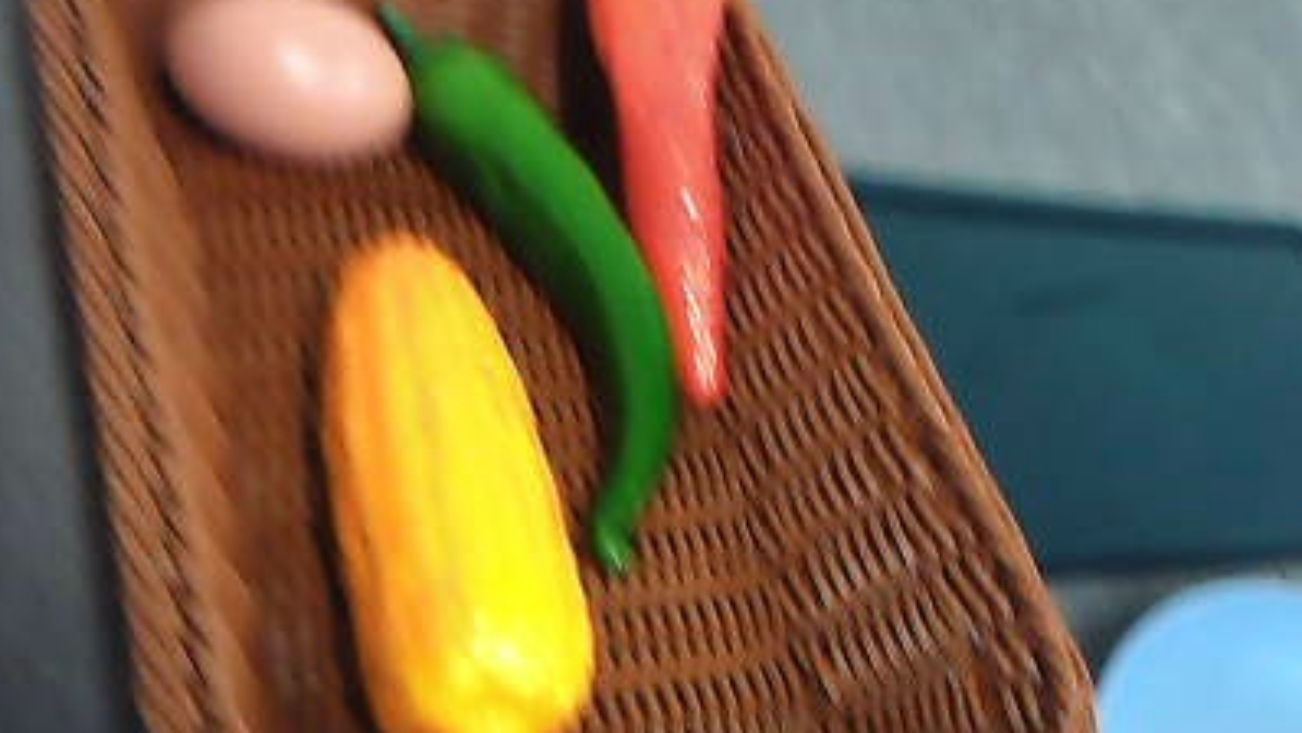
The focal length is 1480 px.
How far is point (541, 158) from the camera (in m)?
0.41
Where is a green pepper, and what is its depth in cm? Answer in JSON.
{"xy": [547, 240], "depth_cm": 41.1}
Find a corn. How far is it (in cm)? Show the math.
Location: (453, 508)
Edge pixels: (336, 520), (552, 480)
Apparent size = sqrt((552 - 336)**2 + (520 - 480)**2) = 220 px
Actual size ~ 4.6 cm
Depth = focal length * actual size / apparent size = 1480 * 4.6 / 220 = 30.9 cm
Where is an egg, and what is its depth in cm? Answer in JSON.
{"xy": [286, 67], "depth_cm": 39.0}
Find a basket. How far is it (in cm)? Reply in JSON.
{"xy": [171, 629], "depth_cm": 26.6}
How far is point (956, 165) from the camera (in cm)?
57.6
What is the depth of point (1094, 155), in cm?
62.6
